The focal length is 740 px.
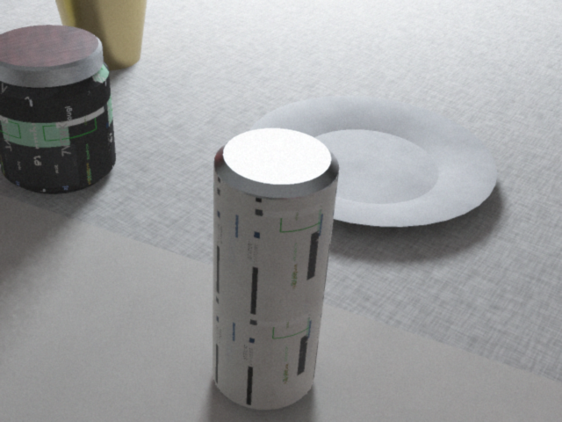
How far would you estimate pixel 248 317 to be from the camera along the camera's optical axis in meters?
0.331

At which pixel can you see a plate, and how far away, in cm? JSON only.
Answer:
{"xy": [392, 158], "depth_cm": 57.2}

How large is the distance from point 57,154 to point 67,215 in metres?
0.041

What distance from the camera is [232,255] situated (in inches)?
12.45

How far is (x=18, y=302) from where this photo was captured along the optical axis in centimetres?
42.2

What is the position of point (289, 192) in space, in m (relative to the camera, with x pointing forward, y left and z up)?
(0.293, -0.003, 0.007)

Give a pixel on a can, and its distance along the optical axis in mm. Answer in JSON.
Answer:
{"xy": [270, 264], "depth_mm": 311}

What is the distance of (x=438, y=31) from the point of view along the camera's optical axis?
31.93 inches

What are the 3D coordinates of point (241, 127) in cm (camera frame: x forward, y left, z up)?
(60.7, 3.3, 6.8)

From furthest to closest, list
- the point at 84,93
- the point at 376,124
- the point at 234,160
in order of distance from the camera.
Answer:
the point at 376,124 > the point at 84,93 > the point at 234,160

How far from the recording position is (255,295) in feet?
1.056

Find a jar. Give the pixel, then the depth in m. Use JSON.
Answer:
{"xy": [54, 109], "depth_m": 0.472}

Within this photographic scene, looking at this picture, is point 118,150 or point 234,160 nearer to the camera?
point 234,160

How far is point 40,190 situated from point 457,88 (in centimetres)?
39.2

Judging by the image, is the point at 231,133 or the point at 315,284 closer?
the point at 315,284

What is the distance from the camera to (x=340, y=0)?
0.875m

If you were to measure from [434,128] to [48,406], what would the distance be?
37.3 centimetres

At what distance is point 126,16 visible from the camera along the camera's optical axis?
653 millimetres

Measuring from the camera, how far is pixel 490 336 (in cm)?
42.3

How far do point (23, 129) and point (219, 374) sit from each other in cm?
22.1
